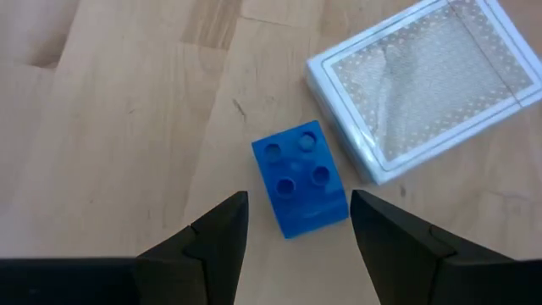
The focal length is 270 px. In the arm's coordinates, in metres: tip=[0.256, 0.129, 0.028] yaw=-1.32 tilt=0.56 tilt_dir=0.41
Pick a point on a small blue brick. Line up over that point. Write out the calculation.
Small blue brick: pixel (301, 177)
Spot straight below the gripper: (298, 200)
Error right in the image: about 0.002 m
Error up in the image: about 0.010 m
Image right, in the arm's axes = (cos(yaw), sin(yaw)) = (cos(-1.32), sin(-1.32)) = (0.248, -0.969)
Image up, in the arm's axes = (-sin(yaw), cos(yaw)) = (0.969, 0.248)
Move = error right * image right + error up * image up = 0.002 * (0.248, -0.969) + 0.010 * (0.969, 0.248) = (0.010, 0.001) m
Target = tip + move = (0.256, 0.129) + (0.010, 0.001) = (0.266, 0.130) m
Length of the move = sqrt(0.010^2 + 0.001^2) = 0.010 m
Lined up before the move (within 0.02 m)? 0.010 < 0.02, so yes
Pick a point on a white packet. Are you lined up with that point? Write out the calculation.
White packet: pixel (423, 85)
Spot straight below the gripper: (298, 200)
Error right in the image: about 0.058 m
Error up in the image: about 0.051 m
Image right, in the arm's axes = (cos(yaw), sin(yaw)) = (cos(-1.32), sin(-1.32)) = (0.248, -0.969)
Image up, in the arm's axes = (-sin(yaw), cos(yaw)) = (0.969, 0.248)
Move = error right * image right + error up * image up = 0.058 * (0.248, -0.969) + 0.051 * (0.969, 0.248) = (0.064, -0.044) m
Target = tip + move = (0.256, 0.129) + (0.064, -0.044) = (0.320, 0.085) m
Length of the move = sqrt(0.064^2 + (-0.044)^2) = 0.078 m
Lined up (within 0.02 m)? 0.078 >= 0.02, so no
